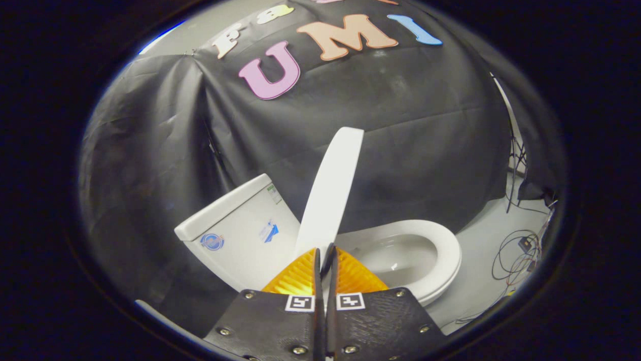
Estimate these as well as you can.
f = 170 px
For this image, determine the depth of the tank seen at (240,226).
34.2 cm.
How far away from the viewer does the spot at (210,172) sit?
63.8 cm.
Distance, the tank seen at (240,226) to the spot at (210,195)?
39.5 cm.
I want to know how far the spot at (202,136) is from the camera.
64.1 cm.
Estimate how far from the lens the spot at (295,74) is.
59.0 cm.
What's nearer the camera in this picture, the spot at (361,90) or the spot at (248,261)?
The spot at (248,261).
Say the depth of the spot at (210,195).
60.7 cm.
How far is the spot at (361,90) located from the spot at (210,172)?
75.5 cm.
